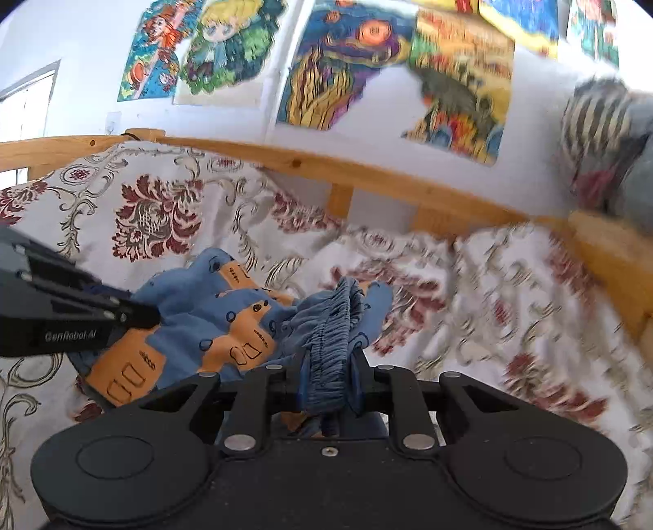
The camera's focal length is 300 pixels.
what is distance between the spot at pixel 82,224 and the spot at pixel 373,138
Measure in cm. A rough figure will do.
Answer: Best guess: 60cm.
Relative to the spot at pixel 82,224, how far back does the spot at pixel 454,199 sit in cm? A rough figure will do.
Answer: By about 29cm.
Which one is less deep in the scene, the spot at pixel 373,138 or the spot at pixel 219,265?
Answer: The spot at pixel 219,265, it seems.
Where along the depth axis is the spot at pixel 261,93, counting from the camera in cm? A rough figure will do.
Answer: Approximately 62cm.
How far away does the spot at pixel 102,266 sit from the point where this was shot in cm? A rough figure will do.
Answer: Somewhere near 32cm.
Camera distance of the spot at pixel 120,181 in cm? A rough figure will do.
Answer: 38cm, roughly.
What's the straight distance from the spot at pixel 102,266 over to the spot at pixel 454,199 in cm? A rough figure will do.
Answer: Looks like 64cm.
